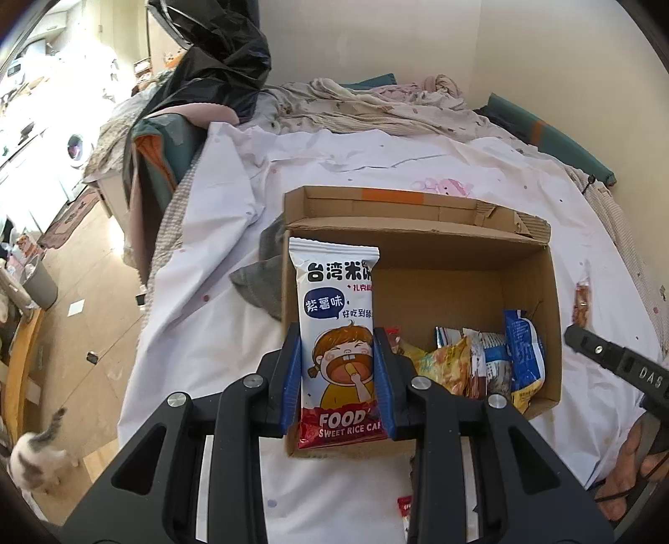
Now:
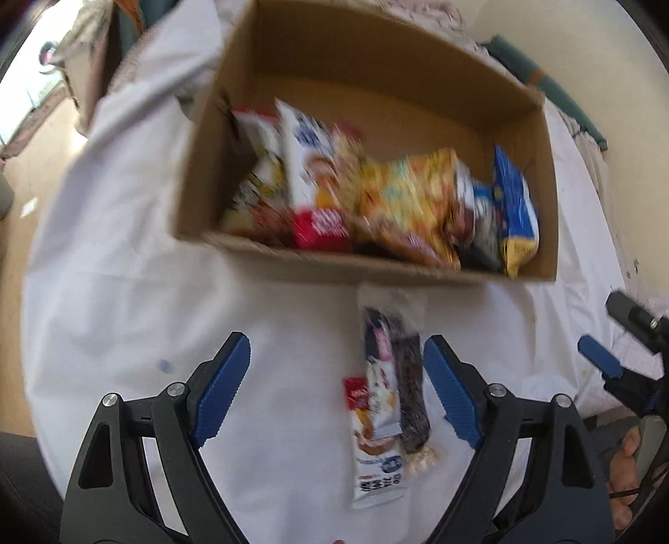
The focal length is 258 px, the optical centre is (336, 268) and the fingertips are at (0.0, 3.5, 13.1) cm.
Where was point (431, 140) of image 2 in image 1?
[453, 300]
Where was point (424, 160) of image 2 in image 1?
[445, 353]
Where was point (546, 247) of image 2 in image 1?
[552, 373]
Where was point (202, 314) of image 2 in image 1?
[295, 472]
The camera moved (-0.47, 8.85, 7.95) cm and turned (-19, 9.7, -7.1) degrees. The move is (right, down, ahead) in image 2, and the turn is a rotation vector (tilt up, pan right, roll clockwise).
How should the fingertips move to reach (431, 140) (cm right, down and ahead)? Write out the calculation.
Same point in image 1: (453, 300)
Lens distortion: too large to triangulate
Estimated depth ≈ 23.7 cm
Right of the camera ≈ 10.1 cm
Down from the camera ≈ -13.6 cm
From the fingertips = (right, down, depth) - fingertips = (10.1, -13.6, 23.7) - (0.0, 3.5, 13.1) = (10.1, -17.1, 10.6) cm
Between the fingers? no
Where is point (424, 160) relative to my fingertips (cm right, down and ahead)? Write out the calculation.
Same point in image 1: (445, 353)
Lens distortion: too large to triangulate
Estimated depth ≈ 16.6 cm
Right of the camera ≈ 6.3 cm
Down from the camera ≈ -7.7 cm
From the fingertips = (right, down, depth) - fingertips = (6.3, -7.7, 16.6) - (0.0, 3.5, 13.1) = (6.3, -11.2, 3.5) cm
Between the fingers? no
